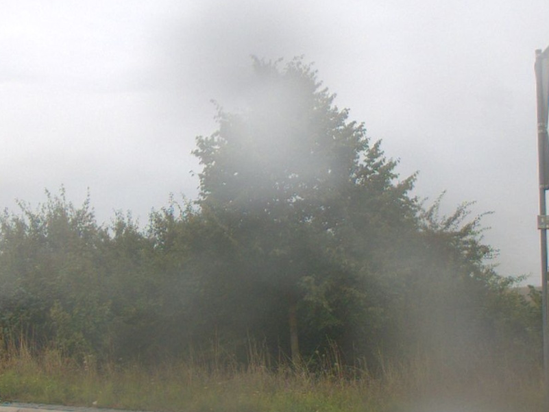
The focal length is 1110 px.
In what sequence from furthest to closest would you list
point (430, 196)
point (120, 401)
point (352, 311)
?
point (430, 196) > point (352, 311) > point (120, 401)

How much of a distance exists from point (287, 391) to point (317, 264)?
18.3 ft

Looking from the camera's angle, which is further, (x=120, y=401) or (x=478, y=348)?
(x=478, y=348)

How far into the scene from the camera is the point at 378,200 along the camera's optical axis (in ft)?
63.2

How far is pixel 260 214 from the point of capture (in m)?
18.3

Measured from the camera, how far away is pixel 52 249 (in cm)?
2469

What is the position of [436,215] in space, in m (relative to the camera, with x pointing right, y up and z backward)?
(3.37, -0.20, -23.56)

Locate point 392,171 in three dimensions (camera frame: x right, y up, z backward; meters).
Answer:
(2.08, 0.59, -19.99)

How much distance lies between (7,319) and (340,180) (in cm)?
720

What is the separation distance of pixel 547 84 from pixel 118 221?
15324mm

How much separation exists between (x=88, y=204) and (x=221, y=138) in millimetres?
8267

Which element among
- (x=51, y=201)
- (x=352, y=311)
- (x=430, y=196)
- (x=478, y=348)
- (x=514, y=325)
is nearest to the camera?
(x=352, y=311)

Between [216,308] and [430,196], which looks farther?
[430,196]

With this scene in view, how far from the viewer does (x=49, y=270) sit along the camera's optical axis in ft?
67.8

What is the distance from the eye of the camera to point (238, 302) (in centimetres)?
1988

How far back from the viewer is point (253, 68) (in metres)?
19.6

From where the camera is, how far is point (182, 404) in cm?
1289

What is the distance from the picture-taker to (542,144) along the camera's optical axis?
11.8 meters

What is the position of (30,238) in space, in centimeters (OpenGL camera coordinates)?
(-553, -69, -2479)

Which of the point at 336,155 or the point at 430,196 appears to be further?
the point at 430,196

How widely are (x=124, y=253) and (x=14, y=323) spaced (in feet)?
8.97

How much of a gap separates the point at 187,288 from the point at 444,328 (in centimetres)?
463

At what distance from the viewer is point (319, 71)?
2000 centimetres
